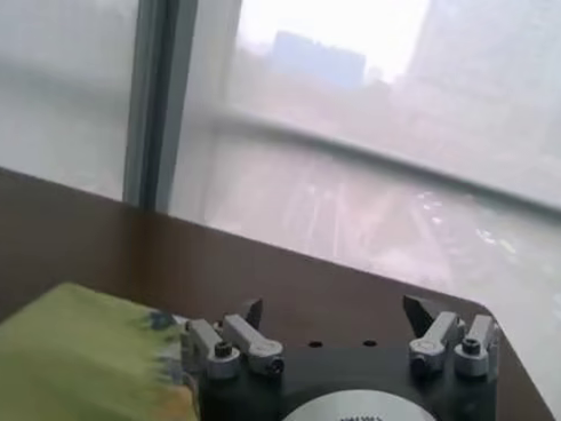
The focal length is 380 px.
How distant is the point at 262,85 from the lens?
2.420 feet

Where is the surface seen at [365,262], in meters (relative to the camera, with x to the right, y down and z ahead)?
(0.186, 0.113, 0.807)

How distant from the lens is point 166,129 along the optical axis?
0.78 metres

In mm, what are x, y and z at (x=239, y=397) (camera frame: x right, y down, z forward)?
(-15, 68, 137)

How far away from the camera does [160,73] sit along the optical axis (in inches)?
29.69

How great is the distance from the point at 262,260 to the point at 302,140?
0.30m

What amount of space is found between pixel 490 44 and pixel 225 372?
0.73m

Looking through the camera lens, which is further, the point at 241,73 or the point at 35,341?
the point at 241,73

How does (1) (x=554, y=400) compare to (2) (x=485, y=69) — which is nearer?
(2) (x=485, y=69)

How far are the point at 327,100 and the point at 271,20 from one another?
6.90 inches

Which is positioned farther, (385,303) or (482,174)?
(482,174)

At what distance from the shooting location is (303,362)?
154 millimetres

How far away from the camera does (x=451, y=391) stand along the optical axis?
0.448ft

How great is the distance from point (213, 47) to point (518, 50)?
1.836 feet

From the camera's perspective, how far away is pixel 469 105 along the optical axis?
67.6 centimetres

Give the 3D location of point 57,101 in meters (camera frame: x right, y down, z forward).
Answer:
(-0.441, -0.217, 0.795)

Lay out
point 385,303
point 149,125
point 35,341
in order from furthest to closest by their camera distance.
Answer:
1. point 149,125
2. point 385,303
3. point 35,341

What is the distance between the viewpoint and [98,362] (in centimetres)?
33.4

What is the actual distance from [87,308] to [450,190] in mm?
646

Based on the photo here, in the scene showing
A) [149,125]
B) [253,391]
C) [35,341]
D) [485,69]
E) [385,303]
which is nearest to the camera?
[253,391]

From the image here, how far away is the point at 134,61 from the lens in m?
0.76

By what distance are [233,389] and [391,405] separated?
5.8cm

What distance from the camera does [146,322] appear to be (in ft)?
1.28
